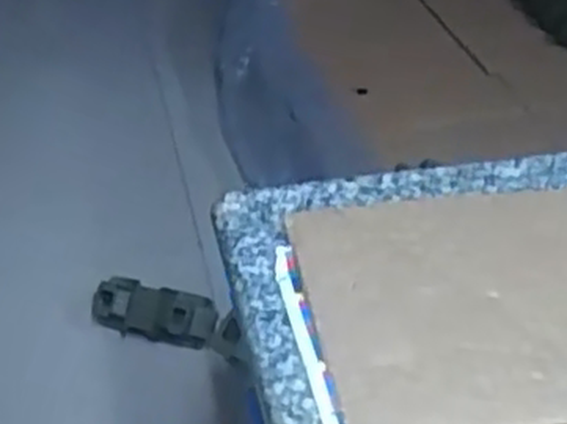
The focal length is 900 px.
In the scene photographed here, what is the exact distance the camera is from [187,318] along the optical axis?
51.61 inches

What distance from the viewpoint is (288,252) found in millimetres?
404

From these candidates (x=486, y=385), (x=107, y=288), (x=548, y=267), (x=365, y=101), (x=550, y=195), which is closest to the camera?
(x=486, y=385)

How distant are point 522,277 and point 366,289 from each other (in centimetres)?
6.9

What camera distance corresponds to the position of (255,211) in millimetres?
433

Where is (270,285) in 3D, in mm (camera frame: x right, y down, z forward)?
(-5, 32, 392)

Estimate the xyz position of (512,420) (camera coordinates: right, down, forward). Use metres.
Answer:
(0.084, 0.076, 0.332)

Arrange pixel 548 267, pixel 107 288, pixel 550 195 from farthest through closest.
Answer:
pixel 107 288 > pixel 550 195 > pixel 548 267

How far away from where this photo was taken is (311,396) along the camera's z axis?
1.126ft

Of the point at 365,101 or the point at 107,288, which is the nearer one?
the point at 107,288

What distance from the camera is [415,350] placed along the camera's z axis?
1.166ft

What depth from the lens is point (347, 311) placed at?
372 mm

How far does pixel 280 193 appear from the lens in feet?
1.452

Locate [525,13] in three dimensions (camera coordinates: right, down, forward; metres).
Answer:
(0.534, -0.438, 1.975)

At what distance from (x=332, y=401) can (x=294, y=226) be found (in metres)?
0.097

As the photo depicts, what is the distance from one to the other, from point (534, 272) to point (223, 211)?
14.6 centimetres

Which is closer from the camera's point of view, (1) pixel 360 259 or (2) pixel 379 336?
(2) pixel 379 336

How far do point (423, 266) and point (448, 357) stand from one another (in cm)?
5.4

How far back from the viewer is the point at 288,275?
0.394m

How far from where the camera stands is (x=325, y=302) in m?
0.373

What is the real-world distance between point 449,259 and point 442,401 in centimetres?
8.1

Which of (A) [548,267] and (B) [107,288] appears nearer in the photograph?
(A) [548,267]

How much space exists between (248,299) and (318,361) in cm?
4.8
